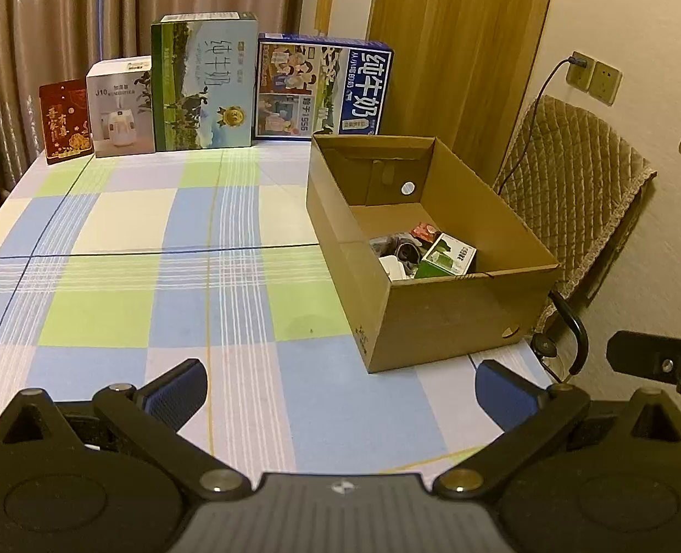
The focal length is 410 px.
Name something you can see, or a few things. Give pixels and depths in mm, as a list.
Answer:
- checked-cloth table [144, 300]: 464 mm

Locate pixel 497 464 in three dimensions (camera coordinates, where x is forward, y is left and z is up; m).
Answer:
(0.064, -0.028, -0.034)

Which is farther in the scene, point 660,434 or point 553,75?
point 553,75

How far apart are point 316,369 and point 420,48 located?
0.792 m

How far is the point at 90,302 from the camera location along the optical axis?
444mm

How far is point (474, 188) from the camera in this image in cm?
54.7

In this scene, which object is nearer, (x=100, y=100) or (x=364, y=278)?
(x=364, y=278)

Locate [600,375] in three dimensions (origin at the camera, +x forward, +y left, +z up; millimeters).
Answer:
(860, -651, -254)

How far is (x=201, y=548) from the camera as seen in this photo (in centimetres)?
4.5

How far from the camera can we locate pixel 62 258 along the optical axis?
49.2 cm

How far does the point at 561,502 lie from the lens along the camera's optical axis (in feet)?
0.164

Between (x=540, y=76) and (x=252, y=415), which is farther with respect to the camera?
(x=540, y=76)

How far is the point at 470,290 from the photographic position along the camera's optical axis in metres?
0.378

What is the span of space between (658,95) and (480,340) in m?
0.693

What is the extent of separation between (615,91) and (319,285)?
2.635 feet

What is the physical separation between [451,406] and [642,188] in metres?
0.645

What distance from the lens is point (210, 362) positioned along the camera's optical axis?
0.415 m

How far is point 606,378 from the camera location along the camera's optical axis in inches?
33.24
